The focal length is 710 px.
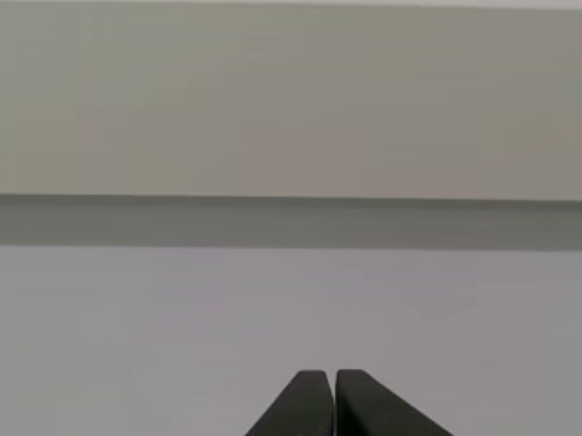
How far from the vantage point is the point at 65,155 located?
46.3 cm

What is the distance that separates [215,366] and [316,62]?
0.25 meters

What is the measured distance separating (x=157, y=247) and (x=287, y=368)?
0.14m

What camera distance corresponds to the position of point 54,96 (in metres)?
0.45

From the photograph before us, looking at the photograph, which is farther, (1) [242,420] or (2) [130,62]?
(1) [242,420]

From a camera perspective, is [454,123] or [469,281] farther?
[469,281]

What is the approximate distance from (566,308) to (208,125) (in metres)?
0.31

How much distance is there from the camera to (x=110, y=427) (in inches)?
22.14

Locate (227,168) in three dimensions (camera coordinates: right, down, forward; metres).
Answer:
(-0.042, -0.032, 0.470)

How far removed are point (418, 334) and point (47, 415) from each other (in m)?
0.31

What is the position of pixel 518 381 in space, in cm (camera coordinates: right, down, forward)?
(18.3, 13.2, 56.9)

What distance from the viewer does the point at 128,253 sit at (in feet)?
1.72

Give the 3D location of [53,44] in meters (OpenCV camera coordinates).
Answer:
(-0.148, -0.107, 0.444)

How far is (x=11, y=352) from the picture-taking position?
54.1 centimetres

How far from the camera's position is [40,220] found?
0.52 meters

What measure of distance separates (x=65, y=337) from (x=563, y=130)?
1.274 ft

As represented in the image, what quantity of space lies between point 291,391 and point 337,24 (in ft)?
1.26

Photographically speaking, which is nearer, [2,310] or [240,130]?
[240,130]

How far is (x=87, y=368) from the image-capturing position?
548 millimetres

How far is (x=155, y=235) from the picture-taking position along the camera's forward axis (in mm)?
523

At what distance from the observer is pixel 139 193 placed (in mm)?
473
